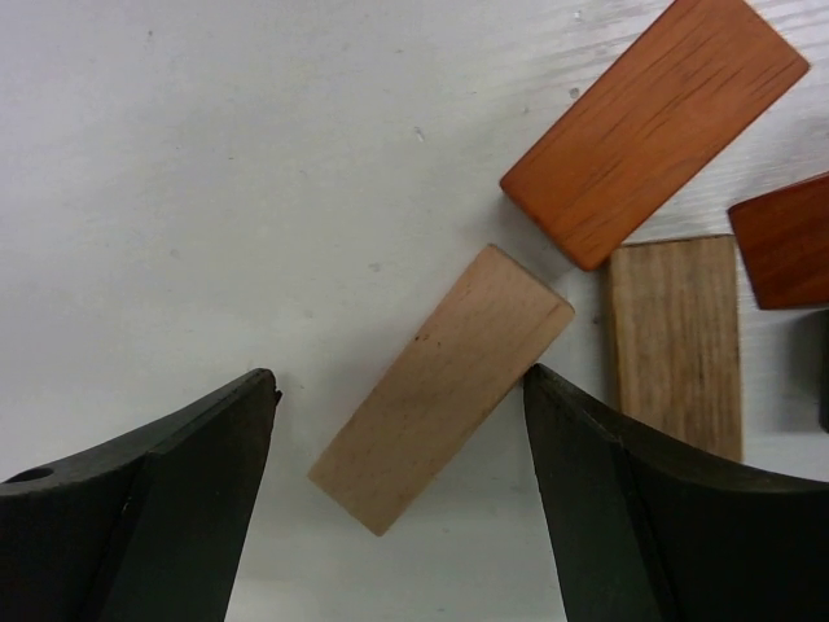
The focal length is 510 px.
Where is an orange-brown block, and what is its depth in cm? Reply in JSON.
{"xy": [704, 71], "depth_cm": 10.6}
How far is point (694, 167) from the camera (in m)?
0.11
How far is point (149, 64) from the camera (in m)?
0.16
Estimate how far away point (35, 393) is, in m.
0.19
